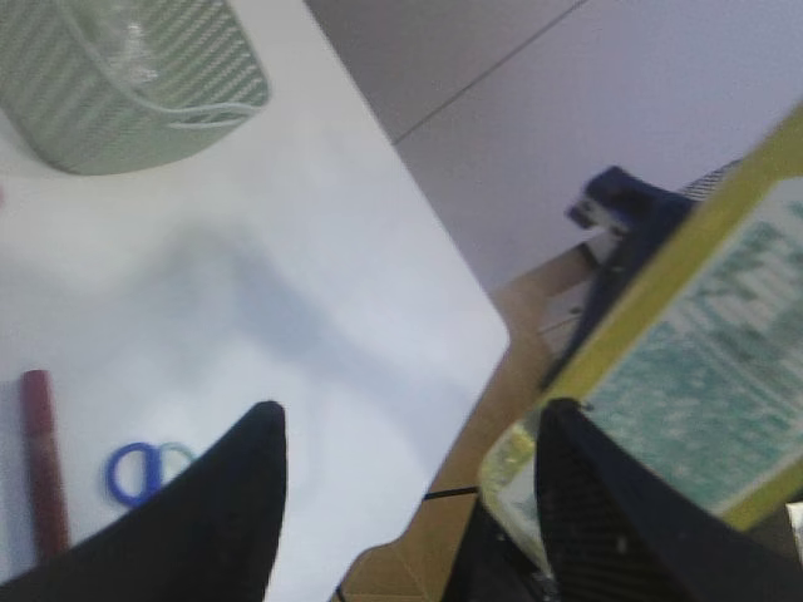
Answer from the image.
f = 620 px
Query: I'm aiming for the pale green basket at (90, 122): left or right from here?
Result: Relative to the end effector, the pale green basket at (90, 122) falls on the left.
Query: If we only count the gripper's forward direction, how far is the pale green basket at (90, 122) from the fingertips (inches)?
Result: The gripper's remaining advance to be level with the pale green basket at (90, 122) is 10.3 inches.
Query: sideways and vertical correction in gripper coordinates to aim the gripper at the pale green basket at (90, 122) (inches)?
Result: In gripper coordinates, pointing the fingers straight at the pale green basket at (90, 122) calls for a shift of 7.2 inches left and 1.2 inches up.
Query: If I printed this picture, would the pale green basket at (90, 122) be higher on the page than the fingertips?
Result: Yes.
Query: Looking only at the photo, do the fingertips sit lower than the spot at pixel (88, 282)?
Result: Yes.
